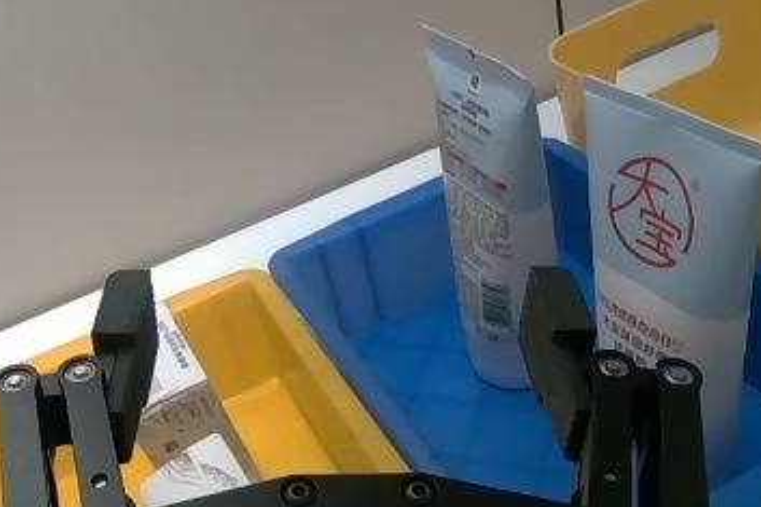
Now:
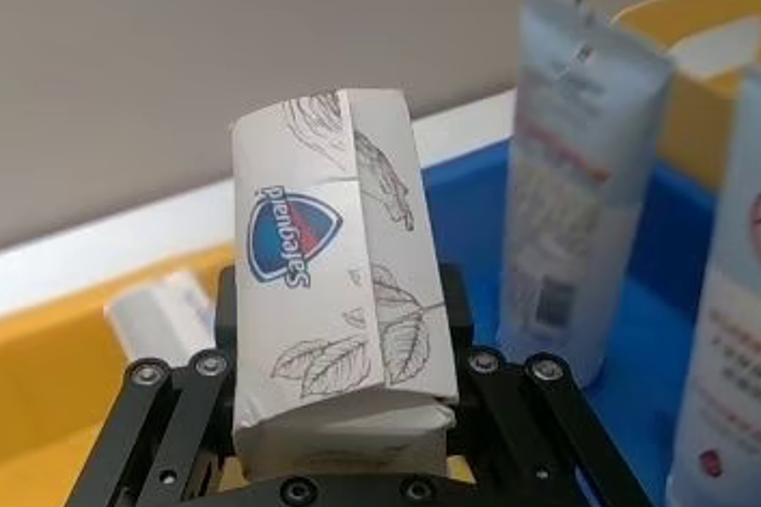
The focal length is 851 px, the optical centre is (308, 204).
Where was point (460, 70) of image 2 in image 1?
hidden
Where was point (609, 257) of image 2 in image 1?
[532, 257]
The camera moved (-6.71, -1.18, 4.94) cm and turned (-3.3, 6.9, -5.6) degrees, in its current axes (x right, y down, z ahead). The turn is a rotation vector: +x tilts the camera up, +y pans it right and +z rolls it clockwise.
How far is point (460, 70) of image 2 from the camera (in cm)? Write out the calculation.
Match in image 1: hidden, so can't triangulate
Depth ≈ 58.5 cm
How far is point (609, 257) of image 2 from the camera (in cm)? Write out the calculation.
Match in image 1: (532, 257)
Lens distortion: small
Without the rotation = (532, 257) rotated by (3.3, -6.9, 5.6) degrees = (421, 223)
Parallax in x = 421 − 609 = -188 px
Pixels from centre = 421 − 308 = 113 px
Depth = (focal length × move right − pixels from centre × move ahead) / parallax = (851 × (-6.71) − 113 × 4.94) / (-188) = (-5710.21 − 558.22) / (-188) = -6268.43 / (-188) = 33.3 cm
